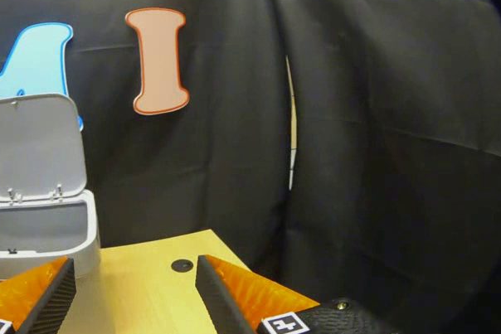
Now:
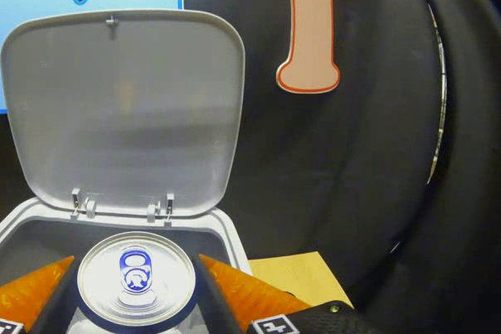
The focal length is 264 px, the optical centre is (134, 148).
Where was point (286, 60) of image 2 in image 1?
[139, 93]
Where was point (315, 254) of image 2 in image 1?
[208, 231]
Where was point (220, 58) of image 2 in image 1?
[70, 119]
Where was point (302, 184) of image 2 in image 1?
[175, 177]
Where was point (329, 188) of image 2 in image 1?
[202, 178]
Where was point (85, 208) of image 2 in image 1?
[16, 199]
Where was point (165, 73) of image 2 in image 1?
[42, 124]
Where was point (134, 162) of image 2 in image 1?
[37, 170]
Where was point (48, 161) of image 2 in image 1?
out of view
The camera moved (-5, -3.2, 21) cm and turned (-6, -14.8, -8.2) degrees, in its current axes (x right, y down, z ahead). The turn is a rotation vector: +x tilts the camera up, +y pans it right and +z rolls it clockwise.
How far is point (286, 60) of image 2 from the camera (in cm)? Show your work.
Match in image 1: (139, 93)
Lens distortion: too large to triangulate
Depth by eye ≈ 33.8 cm
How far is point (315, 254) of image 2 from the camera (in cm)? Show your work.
Match in image 1: (208, 231)
Lens distortion: too large to triangulate
Depth by eye ≈ 46.5 cm
